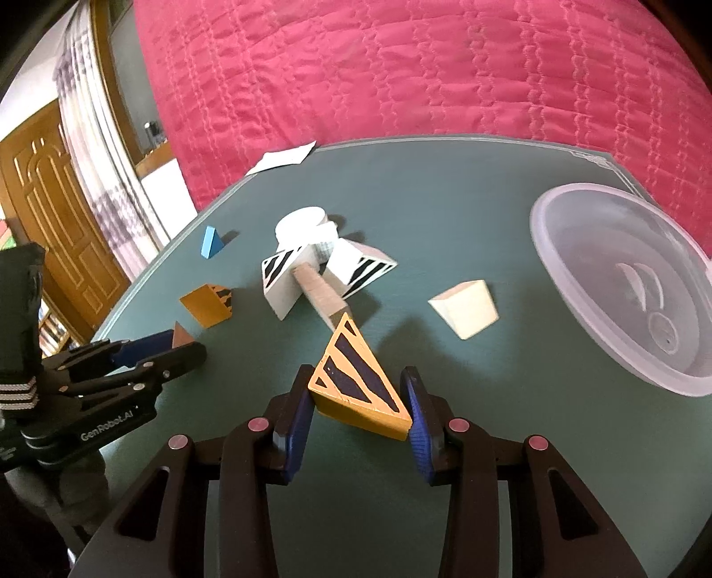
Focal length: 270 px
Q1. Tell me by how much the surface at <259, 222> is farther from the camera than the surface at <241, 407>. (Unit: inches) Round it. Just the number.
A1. 7

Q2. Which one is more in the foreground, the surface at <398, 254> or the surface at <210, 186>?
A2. surface at <398, 254>

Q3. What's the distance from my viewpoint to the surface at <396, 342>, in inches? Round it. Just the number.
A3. 7

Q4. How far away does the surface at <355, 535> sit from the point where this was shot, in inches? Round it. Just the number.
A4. 4

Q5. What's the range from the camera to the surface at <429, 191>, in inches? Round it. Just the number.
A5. 11

